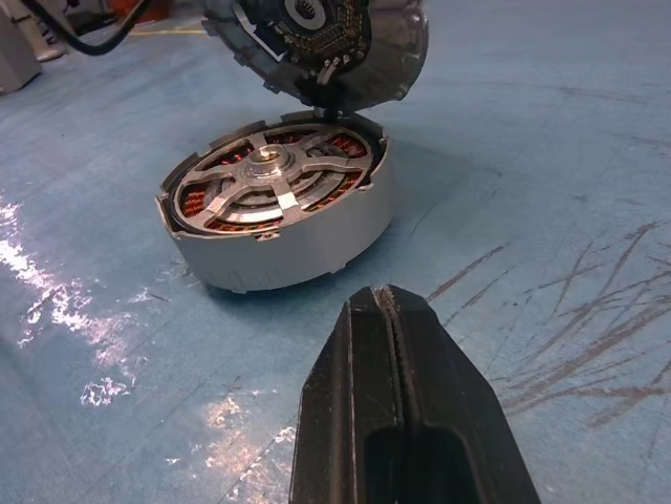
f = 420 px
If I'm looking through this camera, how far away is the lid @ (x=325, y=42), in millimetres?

In camera coordinates, the lid @ (x=325, y=42) has a depth of 173 millimetres.

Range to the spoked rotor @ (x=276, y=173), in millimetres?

The camera is separated from the spoked rotor @ (x=276, y=173) by 165 millimetres.

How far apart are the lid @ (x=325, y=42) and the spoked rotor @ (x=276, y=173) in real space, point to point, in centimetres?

The vector from the lid @ (x=325, y=42) to the spoked rotor @ (x=276, y=173) has a length of 6.1 centimetres.

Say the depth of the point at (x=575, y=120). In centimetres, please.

The estimated depth of the point at (x=575, y=120) from the camera is 20.5 centimetres.

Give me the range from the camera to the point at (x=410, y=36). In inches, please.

The z-distance from the camera to the point at (x=410, y=36) is 6.1 inches.

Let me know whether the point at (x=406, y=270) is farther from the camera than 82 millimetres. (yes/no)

Yes.

